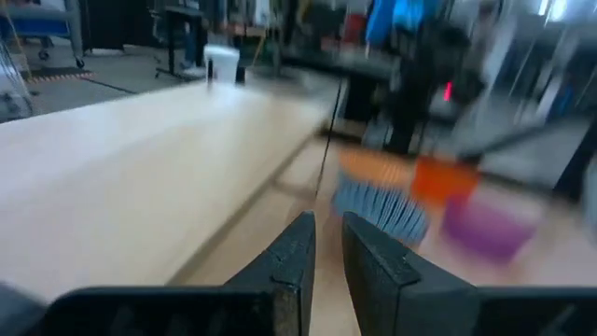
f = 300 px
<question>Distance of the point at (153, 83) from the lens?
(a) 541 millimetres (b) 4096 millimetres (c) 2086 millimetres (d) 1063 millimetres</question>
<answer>b</answer>
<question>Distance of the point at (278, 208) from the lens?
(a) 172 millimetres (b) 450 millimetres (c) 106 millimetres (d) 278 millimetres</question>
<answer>b</answer>
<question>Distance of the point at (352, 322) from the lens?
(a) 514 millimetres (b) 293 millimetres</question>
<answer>b</answer>
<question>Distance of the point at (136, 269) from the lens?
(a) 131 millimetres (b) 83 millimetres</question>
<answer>a</answer>
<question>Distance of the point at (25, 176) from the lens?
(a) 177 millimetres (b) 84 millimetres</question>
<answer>a</answer>
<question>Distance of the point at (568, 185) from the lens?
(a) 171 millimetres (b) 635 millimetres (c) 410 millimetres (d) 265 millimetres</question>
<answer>b</answer>
